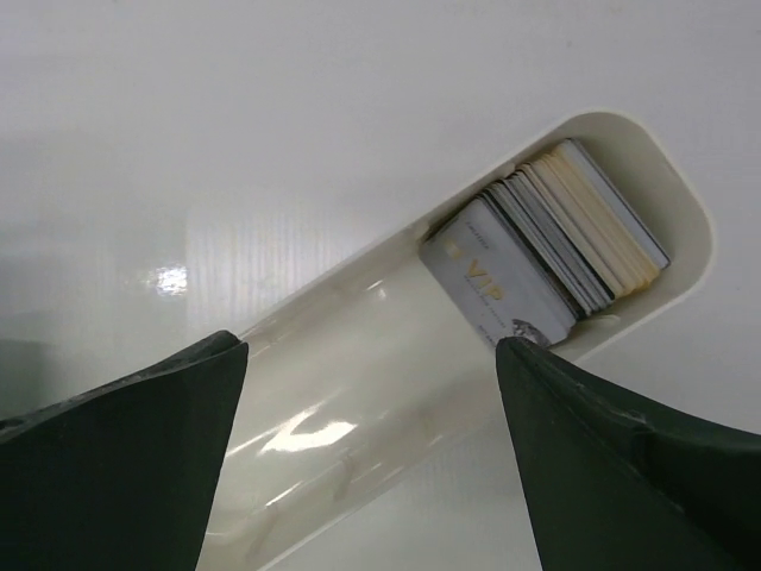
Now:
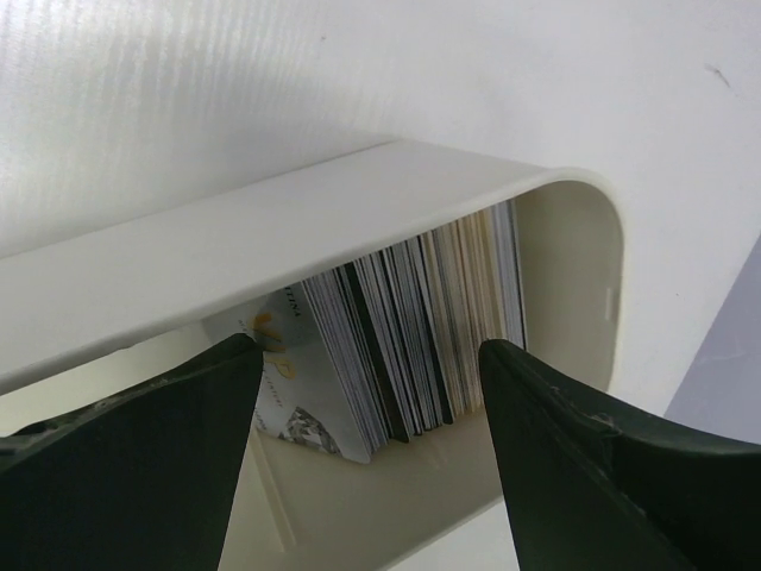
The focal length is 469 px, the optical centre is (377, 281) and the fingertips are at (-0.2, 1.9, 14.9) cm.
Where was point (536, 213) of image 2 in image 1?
[605, 151]
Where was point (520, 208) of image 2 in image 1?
[595, 155]
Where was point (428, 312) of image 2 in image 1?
[558, 222]
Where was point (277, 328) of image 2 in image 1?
[479, 264]
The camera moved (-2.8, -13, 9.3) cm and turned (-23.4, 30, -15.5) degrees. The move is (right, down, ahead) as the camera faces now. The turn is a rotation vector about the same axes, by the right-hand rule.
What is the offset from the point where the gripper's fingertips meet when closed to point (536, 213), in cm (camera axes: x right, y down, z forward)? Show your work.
Match in image 1: (605, 151)
Lens distortion: small
Corrected for the turn = (605, 151) rotated by (23.4, -30, 15.5) degrees = (414, -19)
Parallax in y = -19 − 213 = -232 px
Pixels from centre = -19 − 281 = -300 px
Depth = (focal length × move down − pixels from centre × move ahead) / parallax = (469 × (-13) − (-300) × 9.3) / (-232) = (-6097 − (-2790)) / (-232) = -3307 / (-232) = 14.3 cm
Right of the camera = (x − centre x) × depth / focal length = (536 − 377) × 14.3 / 469 = 4.8 cm
Down from the camera = (y − centre y) × depth / focal length = (213 − 281) × 14.3 / 469 = -2.1 cm
From the fingertips = (right, down, depth) − fingertips = (4.8, -2.1, 14.3) − (-0.2, 1.9, 14.9) = (5.0, -4.0, -0.6) cm
Is that point where the fingertips would close? no
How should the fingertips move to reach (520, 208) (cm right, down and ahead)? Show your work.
Match in image 1: (595, 155)
Lens distortion: small
Corrected for the turn = (595, 155) rotated by (23.4, -30, 15.5) degrees = (404, -20)
Parallax in y = -20 − 208 = -228 px
Pixels from centre = -20 − 281 = -301 px
Depth = (focal length × move down − pixels from centre × move ahead) / parallax = (469 × (-13) − (-301) × 9.3) / (-228) = (-6097 − (-2799.3)) / (-228) = -3297.7 / (-228) = 14.5 cm
Right of the camera = (x − centre x) × depth / focal length = (520 − 377) × 14.5 / 469 = 4.4 cm
Down from the camera = (y − centre y) × depth / focal length = (208 − 281) × 14.5 / 469 = -2.3 cm
From the fingertips = (right, down, depth) − fingertips = (4.4, -2.3, 14.5) − (-0.2, 1.9, 14.9) = (4.6, -4.2, -0.4) cm
Is that point where the fingertips would close? no
